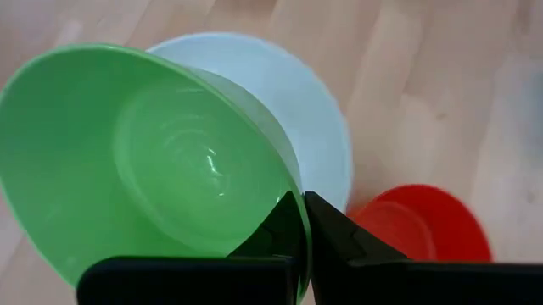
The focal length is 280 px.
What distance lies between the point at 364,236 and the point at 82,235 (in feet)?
0.394

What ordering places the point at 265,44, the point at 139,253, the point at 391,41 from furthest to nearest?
the point at 391,41
the point at 265,44
the point at 139,253

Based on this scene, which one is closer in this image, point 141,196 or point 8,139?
point 8,139

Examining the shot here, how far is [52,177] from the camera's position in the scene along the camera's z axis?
11.3 centimetres

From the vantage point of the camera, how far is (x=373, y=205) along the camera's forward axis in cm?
23.0

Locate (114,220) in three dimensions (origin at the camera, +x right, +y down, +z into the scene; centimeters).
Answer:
(-7.5, 3.1, 12.9)

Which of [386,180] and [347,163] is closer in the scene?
[347,163]

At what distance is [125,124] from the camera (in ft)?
0.400

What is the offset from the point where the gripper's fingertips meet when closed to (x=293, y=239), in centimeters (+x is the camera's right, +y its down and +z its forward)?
(-0.5, 0.1, -4.3)

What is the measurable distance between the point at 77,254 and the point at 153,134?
6.1cm

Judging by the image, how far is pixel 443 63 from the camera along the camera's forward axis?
274mm

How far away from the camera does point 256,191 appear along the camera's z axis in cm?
12.8

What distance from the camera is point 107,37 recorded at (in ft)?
0.711

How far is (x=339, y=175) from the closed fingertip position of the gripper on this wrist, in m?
0.098

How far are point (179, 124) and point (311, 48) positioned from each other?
0.554ft

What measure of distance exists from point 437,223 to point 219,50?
222 mm

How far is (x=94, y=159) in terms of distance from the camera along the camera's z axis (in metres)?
0.123

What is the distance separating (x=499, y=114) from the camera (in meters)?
0.279

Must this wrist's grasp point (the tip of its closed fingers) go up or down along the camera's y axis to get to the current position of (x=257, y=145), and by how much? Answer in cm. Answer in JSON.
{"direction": "up", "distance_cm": 2.3}

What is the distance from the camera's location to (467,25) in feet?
0.937

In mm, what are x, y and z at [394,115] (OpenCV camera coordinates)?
(113, -37, 256)

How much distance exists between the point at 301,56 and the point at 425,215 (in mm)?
176

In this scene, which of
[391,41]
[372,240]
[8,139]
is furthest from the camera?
[391,41]

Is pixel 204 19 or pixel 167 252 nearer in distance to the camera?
pixel 167 252

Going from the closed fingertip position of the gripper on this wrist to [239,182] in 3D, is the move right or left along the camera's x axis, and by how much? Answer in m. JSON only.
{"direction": "left", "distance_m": 0.026}

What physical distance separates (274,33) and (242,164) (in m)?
0.164

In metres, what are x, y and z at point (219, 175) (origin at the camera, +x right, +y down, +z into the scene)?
(-0.026, 0.010, 0.129)
